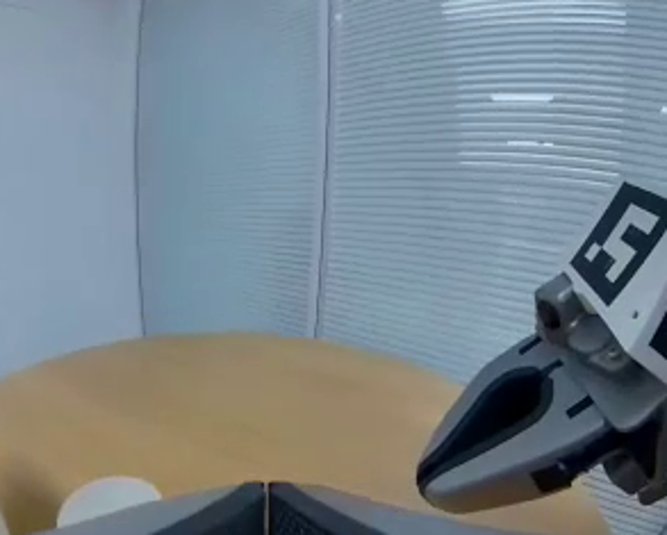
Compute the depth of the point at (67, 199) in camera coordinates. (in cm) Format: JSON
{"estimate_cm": 135}
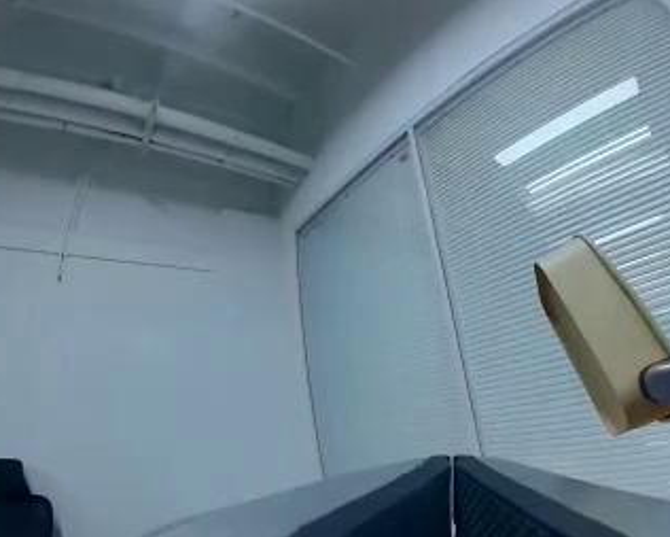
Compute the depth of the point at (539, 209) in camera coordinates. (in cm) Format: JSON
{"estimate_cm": 86}
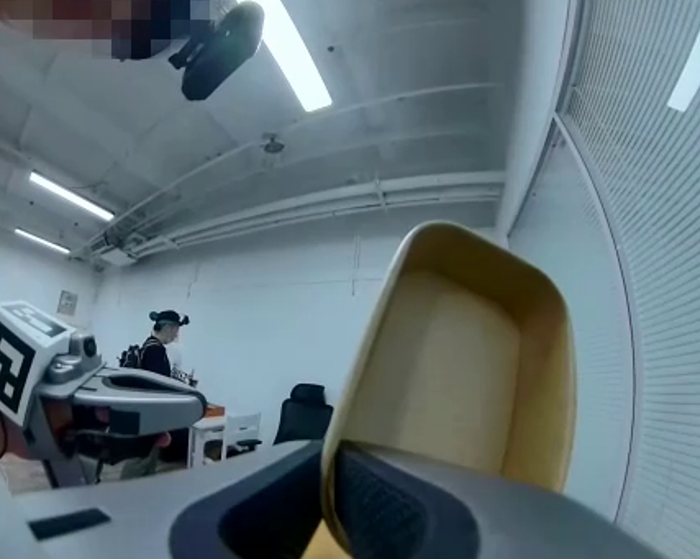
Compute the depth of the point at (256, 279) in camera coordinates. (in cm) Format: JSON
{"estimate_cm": 288}
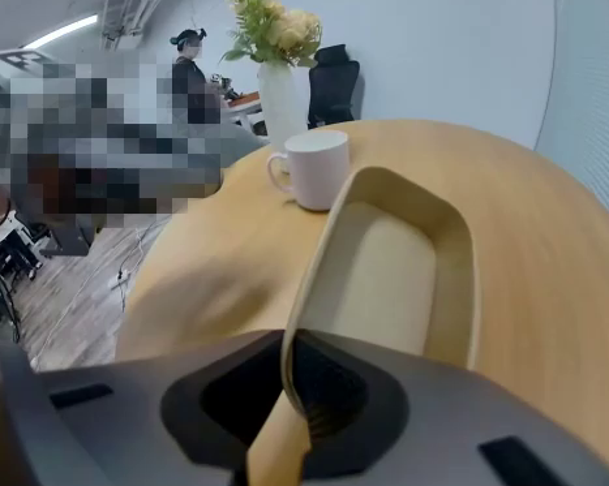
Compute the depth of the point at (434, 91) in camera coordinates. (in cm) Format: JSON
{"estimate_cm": 116}
